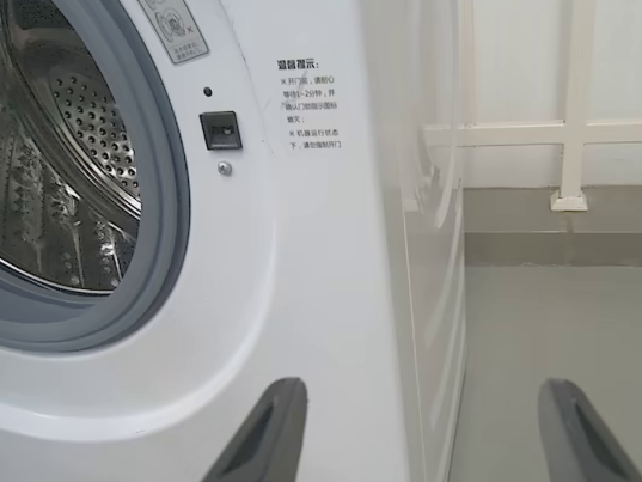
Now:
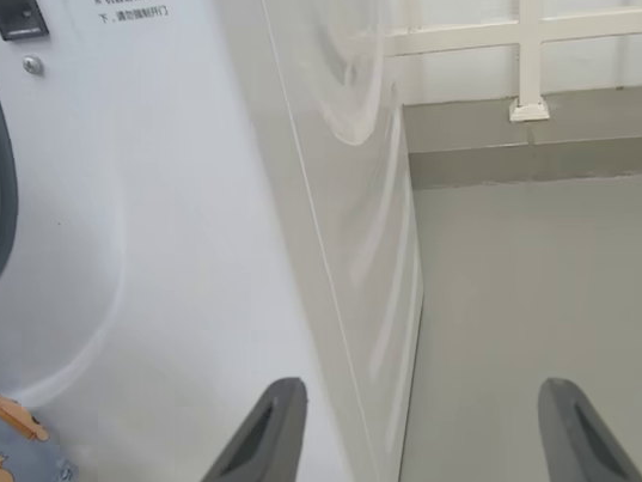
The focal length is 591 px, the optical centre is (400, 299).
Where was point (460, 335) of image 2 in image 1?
[500, 401]
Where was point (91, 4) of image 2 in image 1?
[286, 135]
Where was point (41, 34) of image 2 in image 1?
[236, 147]
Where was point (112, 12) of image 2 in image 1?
[300, 142]
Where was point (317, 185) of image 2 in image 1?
[413, 267]
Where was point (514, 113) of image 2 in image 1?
[555, 203]
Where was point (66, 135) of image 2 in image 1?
[236, 217]
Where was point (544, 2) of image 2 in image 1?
[588, 108]
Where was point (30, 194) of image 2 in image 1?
[196, 257]
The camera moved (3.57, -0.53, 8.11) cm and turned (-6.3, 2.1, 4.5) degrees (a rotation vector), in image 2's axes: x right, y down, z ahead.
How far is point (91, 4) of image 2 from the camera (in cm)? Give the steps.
Same point in image 1: (286, 135)
Lens distortion: small
Corrected for the turn = (286, 135) rotated by (6.3, -2.1, -4.5) degrees = (243, 72)
Shift in x = 243 - 91 = 152 px
Pixels from centre = 243 - 400 = -157 px
Depth = (focal length · move right - pixels from centre · move ahead) / shift = (591 · 3.57 - (-157) · 8.11) / 152 = (2109.87 - (-1273.27)) / 152 = 3383.14 / 152 = 22.3 cm
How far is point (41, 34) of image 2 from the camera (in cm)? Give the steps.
Same point in image 1: (236, 147)
Lens distortion: too large to triangulate
Estimated depth ≈ 24.2 cm
